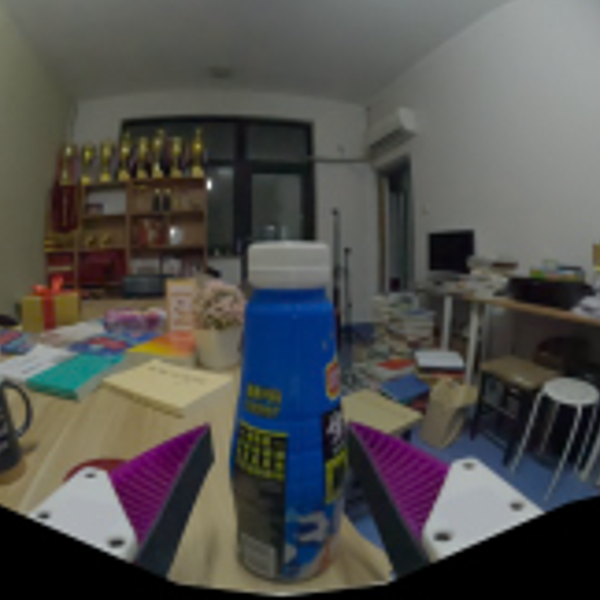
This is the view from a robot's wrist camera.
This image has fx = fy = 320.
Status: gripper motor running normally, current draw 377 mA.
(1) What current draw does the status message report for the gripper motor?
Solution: 377 mA
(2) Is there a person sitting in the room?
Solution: No, nobody is visible.
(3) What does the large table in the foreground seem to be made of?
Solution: Light-coloured wood.
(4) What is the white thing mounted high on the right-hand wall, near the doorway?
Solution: An air conditioner.
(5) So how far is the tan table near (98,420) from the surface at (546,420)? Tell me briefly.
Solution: Somewhere around 6.2 feet.
